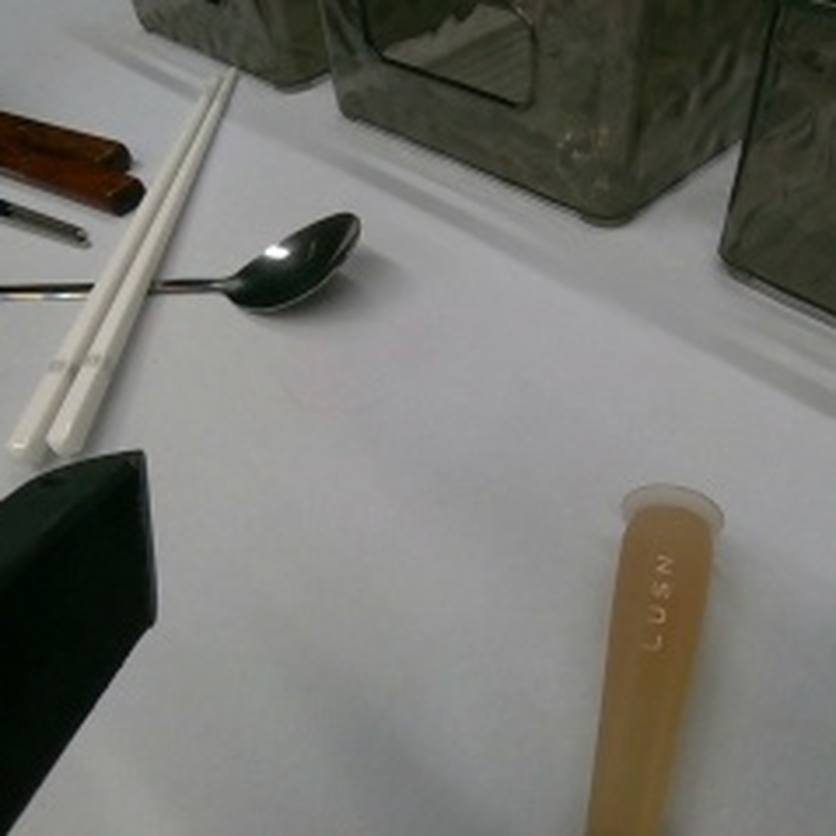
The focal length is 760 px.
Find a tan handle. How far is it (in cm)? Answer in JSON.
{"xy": [666, 554], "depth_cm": 14.8}
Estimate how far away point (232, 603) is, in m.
0.167
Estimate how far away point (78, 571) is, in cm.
7.2
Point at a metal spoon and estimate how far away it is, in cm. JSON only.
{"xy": [292, 271], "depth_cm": 22.9}
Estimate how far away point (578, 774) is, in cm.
13.5
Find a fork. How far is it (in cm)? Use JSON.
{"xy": [110, 190], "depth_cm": 28.3}
